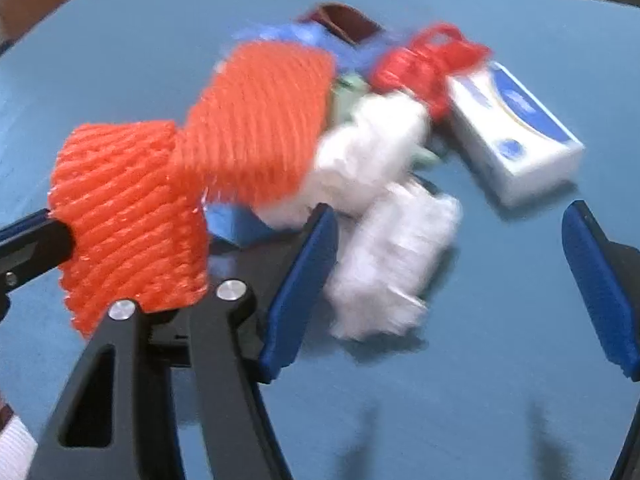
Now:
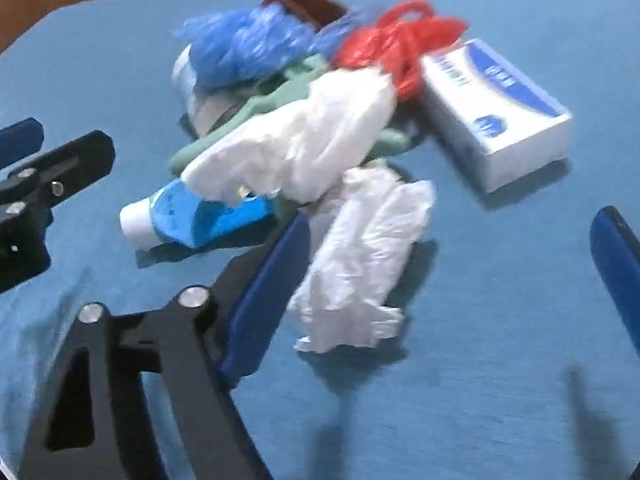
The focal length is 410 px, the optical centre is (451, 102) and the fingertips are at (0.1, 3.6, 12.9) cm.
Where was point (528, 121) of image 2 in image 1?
[544, 147]
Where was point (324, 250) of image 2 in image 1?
[357, 244]
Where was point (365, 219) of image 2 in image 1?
[395, 222]
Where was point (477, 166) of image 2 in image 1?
[497, 182]
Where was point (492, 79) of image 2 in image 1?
[513, 106]
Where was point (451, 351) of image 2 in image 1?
[470, 344]
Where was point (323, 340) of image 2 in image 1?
[357, 326]
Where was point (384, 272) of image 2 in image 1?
[411, 269]
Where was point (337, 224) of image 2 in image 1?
[370, 224]
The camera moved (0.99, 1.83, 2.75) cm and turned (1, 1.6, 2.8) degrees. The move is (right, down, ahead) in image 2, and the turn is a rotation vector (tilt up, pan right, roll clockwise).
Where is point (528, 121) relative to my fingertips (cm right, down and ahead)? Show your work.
Same point in image 1: (544, 147)
Lens distortion: small
With the camera's turn undone = (544, 147) rotated by (-1, -1.6, -2.8) degrees = (534, 150)
Disparity in y = 150 - 121 = 29 px
Pixels from centre = 150 - 102 = 48 px
Depth = (focal length * move down - pixels from centre * move ahead) / disparity = (410 * 1.83 - 48 * 2.75) / 29 = (750.3 - 132) / 29 = 618.3 / 29 = 21.3 cm
Right of the camera = (x - centre x) * depth / focal length = (528 - 451) * 21.3 / 410 = 4.0 cm
Down from the camera = (y - centre y) * depth / focal length = (121 - 102) * 21.3 / 410 = 1.0 cm
Offset = (right, down, depth) - fingertips = (4.0, 1.0, 21.3) - (0.1, 3.6, 12.9) = (3.9, -2.6, 8.4) cm
Between the fingers? no
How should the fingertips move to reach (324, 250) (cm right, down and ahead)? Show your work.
Same point in image 1: (357, 244)
Lens distortion: too large to triangulate
Estimated depth ~ 14.1 cm
Right of the camera ~ -4.8 cm
Down from the camera ~ 5.5 cm
Offset = (right, down, depth) - fingertips = (-4.8, 5.5, 14.1) - (0.1, 3.6, 12.9) = (-4.9, 1.9, 1.2) cm
Between the fingers? no
